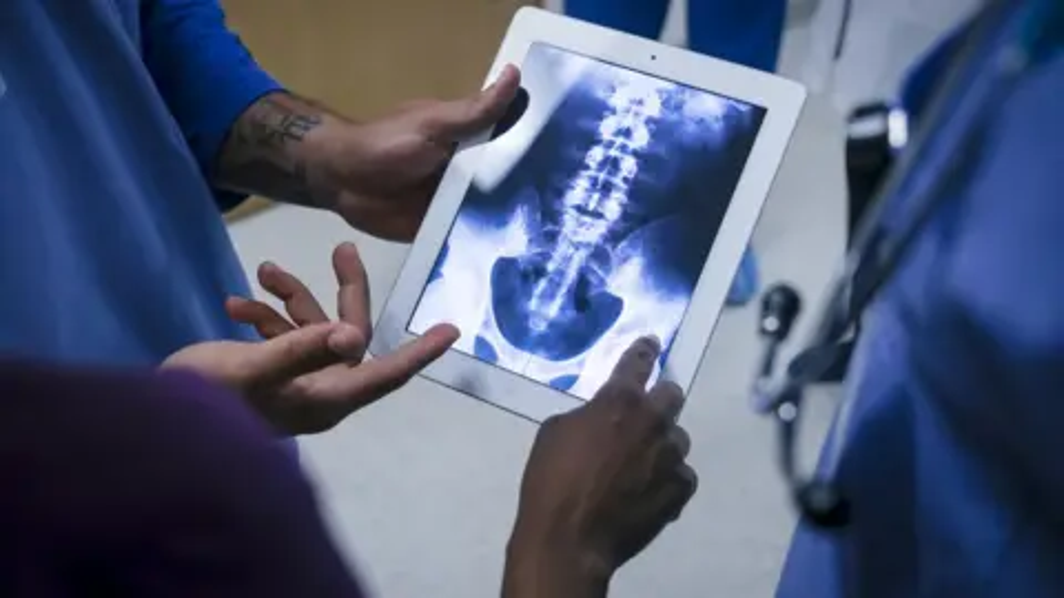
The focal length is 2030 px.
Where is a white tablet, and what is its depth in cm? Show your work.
Position in the image: (592, 213)
Opposite edges: (442, 382), (725, 63)
Apparent size = √((725 - 442)² + (382 - 63)²) = 426 px
Physical size ≈ 27.3 cm
Distance = focal length · physical size / apparent size = 2030 · 27.3 / 426 = 130.1 cm
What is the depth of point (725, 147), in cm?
126.8
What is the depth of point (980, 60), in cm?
92.1
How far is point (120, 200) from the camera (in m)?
1.19
